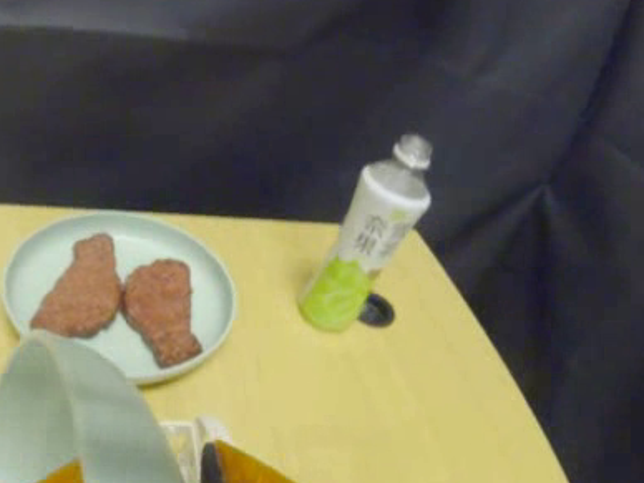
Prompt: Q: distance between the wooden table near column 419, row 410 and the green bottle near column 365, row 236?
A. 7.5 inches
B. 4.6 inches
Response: A

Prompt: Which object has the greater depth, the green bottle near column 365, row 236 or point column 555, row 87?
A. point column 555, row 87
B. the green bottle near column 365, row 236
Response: A

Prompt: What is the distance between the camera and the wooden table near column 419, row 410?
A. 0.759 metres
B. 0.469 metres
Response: B

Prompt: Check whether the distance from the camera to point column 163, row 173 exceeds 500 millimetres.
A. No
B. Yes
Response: B

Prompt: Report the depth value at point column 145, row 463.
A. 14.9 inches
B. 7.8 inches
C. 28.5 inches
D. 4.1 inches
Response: D

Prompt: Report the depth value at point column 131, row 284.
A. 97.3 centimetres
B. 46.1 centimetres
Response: B

